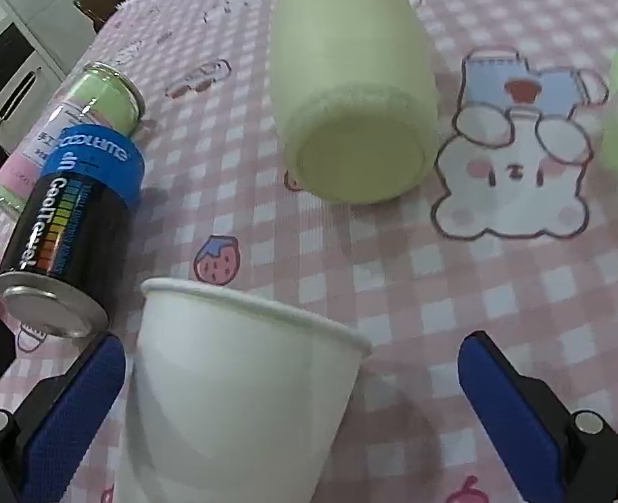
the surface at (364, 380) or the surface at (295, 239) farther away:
the surface at (295, 239)
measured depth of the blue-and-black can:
17.8 centimetres
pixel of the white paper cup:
(224, 448)
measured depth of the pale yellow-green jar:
13.1 centimetres
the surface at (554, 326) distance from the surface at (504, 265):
3.1 centimetres
